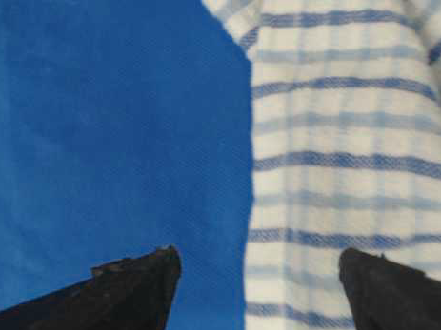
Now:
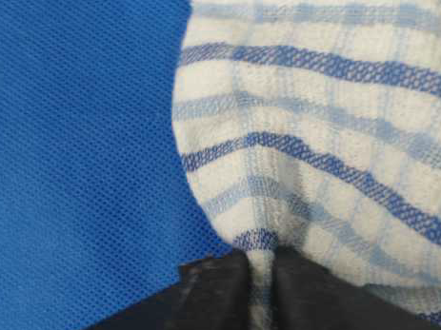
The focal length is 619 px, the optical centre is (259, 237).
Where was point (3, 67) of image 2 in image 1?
[113, 109]
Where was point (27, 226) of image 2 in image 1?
[126, 220]
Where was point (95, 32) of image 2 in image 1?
[179, 87]
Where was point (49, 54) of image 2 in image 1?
[146, 101]
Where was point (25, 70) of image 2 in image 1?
[129, 111]
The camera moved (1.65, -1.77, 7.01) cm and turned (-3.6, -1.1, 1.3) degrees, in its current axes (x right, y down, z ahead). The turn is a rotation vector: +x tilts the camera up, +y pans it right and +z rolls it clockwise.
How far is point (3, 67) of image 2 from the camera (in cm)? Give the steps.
Match in image 1: (113, 109)
Lens distortion: small
With the camera's turn undone = (113, 109) rotated by (3.6, 1.1, -1.3) degrees = (120, 72)
Parallax in x = 120 - 3 = 117 px
Pixels from centre = 120 - 259 = -139 px
Depth = (focal length * move right - pixels from centre * move ahead) / parallax = (619 * 1.65 - (-139) * 7.01) / 117 = (1021.35 - (-974.39)) / 117 = 1995.74 / 117 = 17.1 cm
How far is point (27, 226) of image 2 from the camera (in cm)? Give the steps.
Match in image 1: (126, 220)
Lens distortion: small
With the camera's turn undone = (126, 220) rotated by (3.6, 1.1, -1.3) degrees = (137, 184)
Parallax in x = 137 - 27 = 110 px
Pixels from centre = 137 - 259 = -122 px
Depth = (focal length * move right - pixels from centre * move ahead) / parallax = (619 * 1.65 - (-122) * 7.01) / 110 = (1021.35 - (-855.22)) / 110 = 1876.57 / 110 = 17.1 cm
